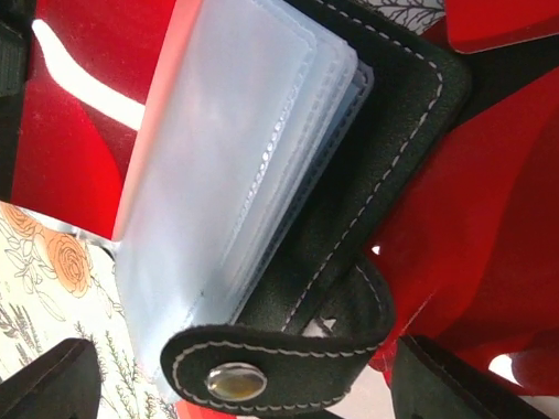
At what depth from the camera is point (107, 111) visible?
119 mm

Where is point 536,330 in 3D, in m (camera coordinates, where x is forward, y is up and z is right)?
(0.084, -0.020, 0.043)

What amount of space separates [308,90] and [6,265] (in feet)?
0.615

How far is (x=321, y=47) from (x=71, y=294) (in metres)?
0.147

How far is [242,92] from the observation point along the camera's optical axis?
0.095 m

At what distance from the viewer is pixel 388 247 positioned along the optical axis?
3.78 inches

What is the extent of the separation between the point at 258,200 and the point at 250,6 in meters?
0.038

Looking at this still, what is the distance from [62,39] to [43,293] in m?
0.124

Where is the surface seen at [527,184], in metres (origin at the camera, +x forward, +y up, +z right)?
(0.080, 0.004, 0.040)

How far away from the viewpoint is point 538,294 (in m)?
0.083

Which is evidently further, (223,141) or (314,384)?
(223,141)

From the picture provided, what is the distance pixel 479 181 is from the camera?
0.276ft

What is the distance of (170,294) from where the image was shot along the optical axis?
11.8 centimetres

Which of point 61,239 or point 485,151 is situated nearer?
point 485,151

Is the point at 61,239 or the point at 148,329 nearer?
the point at 148,329

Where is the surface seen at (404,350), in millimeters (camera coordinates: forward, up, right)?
(94, -27, 24)

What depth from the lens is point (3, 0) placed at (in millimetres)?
103

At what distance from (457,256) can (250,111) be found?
0.155ft

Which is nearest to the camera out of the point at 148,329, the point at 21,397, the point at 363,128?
the point at 21,397

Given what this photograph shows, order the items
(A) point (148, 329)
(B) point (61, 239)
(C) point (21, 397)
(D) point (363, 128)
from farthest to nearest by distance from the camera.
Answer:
(B) point (61, 239), (A) point (148, 329), (D) point (363, 128), (C) point (21, 397)

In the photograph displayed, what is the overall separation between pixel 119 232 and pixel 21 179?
0.032 meters

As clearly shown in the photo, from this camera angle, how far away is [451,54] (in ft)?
0.266

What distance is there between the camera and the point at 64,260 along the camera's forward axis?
0.177 metres
